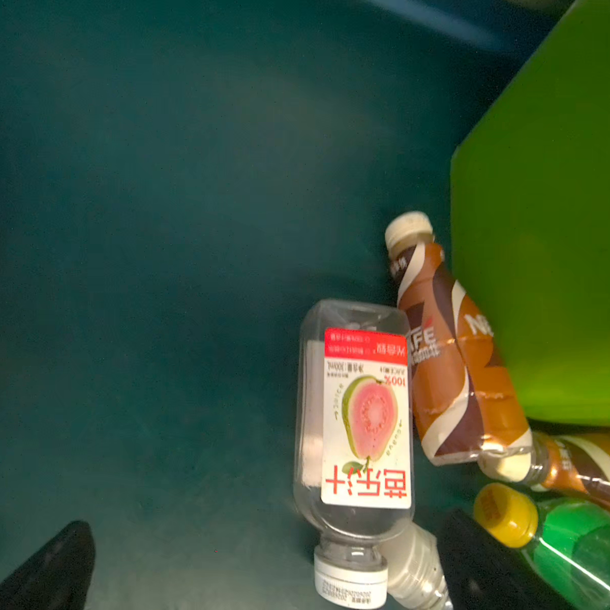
To crop this photo so the brown bottle at column 471, row 422 stays in but the green bottle at column 607, row 564 is cut off, which side should I trim from, left or right? right
If I tell a helper to swap the brown bottle at column 471, row 422 with the guava-label bottle at column 353, row 460, in which direction would they carry the guava-label bottle at column 353, row 460 across the image, left or right? right
With a gradient filter shading the upper part of the frame, which of the green bottle at column 607, row 564 or the guava-label bottle at column 353, row 460 receives heavier shading? the guava-label bottle
To set a sponge in the opposite half of the image from the green bottle at column 607, row 564, should the robot put it in the right or left half? left
